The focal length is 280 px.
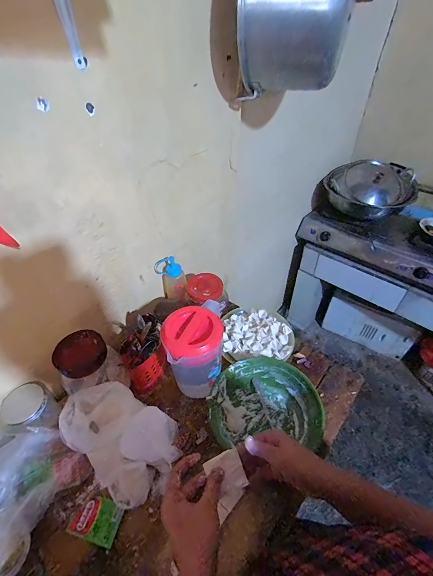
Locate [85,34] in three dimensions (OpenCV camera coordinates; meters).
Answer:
(-0.205, -0.398, 0.435)

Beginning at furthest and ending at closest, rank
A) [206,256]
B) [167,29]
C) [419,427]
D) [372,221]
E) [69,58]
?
[419,427]
[372,221]
[206,256]
[167,29]
[69,58]

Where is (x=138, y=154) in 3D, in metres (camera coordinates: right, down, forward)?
(-0.164, -0.283, 0.588)

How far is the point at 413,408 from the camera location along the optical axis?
4.886ft

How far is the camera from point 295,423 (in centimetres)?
65.0

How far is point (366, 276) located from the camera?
133.0cm

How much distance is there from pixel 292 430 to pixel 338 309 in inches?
47.63

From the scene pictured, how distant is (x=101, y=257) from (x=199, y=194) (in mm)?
349

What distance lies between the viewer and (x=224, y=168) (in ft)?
2.744

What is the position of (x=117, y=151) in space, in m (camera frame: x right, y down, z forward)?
(-0.197, -0.272, 0.555)

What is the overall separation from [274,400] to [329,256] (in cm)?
93.2

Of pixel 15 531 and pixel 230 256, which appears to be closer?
pixel 15 531

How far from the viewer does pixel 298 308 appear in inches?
72.98

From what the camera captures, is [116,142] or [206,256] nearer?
[116,142]

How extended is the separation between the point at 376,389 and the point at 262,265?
37.24 inches

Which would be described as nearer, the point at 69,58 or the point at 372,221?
the point at 69,58

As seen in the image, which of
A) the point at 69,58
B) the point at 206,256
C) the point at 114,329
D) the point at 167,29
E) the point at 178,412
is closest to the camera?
the point at 69,58

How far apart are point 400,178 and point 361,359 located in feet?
3.336

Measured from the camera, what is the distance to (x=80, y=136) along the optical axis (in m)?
0.504

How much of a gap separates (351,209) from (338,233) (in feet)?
0.402

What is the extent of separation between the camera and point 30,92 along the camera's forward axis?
1.403ft

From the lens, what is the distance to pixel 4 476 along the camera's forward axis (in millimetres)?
496

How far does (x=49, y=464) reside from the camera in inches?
21.56
